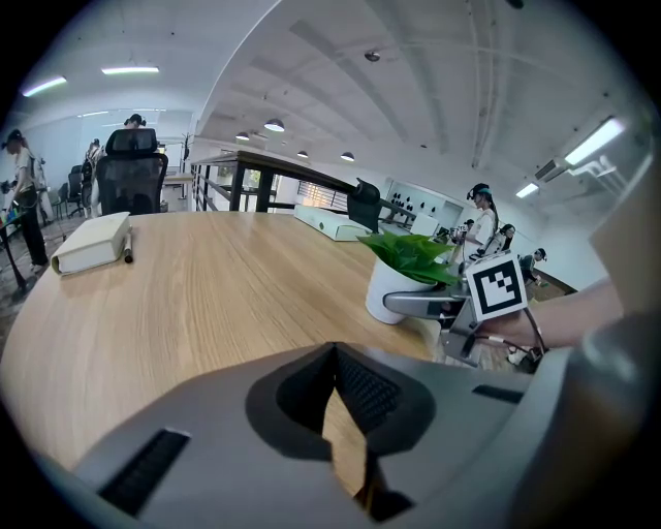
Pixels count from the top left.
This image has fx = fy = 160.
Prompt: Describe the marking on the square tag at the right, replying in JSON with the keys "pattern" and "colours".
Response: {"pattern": "blocky square fiducial marker", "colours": ["black", "white"]}

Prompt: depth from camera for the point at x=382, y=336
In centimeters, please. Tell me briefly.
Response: It's about 22.3 centimetres away.

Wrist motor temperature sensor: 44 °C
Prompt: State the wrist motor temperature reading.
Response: 44 °C

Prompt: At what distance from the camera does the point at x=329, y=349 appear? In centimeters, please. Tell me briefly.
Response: 9.8 centimetres.

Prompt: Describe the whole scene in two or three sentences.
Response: A wooden table in a large, bright room holds a potted plant, a thick cream book-like item with a pen beside it, and a pale box. A gripper fills the bottom of the view, and another gripper bearing a black-and-white tag is at the plant pot on the right. Several people and office chairs can be seen in the background under a white ceiling with lights.

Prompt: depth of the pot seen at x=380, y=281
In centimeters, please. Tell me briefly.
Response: 23.3 centimetres from the camera.

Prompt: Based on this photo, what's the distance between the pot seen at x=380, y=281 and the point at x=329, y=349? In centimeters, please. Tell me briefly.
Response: It's about 16.0 centimetres.

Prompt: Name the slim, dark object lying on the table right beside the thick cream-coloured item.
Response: A pen

